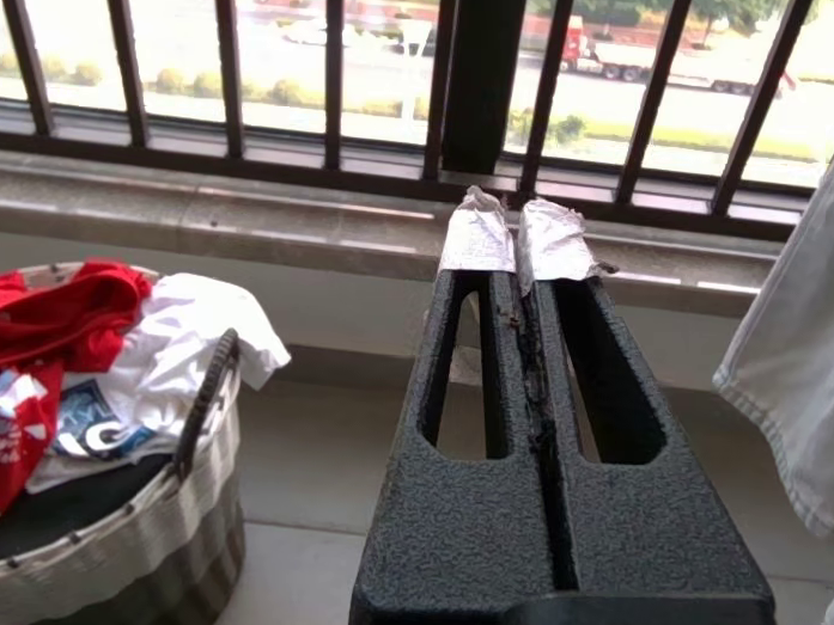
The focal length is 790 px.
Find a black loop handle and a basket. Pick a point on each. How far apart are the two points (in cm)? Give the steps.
Black loop handle: at (227, 353), depth ≈ 67.3 cm
Basket: at (115, 594), depth ≈ 69.0 cm
Offset across the image ≈ 24.1 cm
Depth offset = 69.0 − 67.3 = 1.7 cm
Distance = √(offset across the image² + depth offset²) = √(24.1² + 1.7²) = 24.2 cm
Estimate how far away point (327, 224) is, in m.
1.030
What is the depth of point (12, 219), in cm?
100.9
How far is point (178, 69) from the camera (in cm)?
100.6
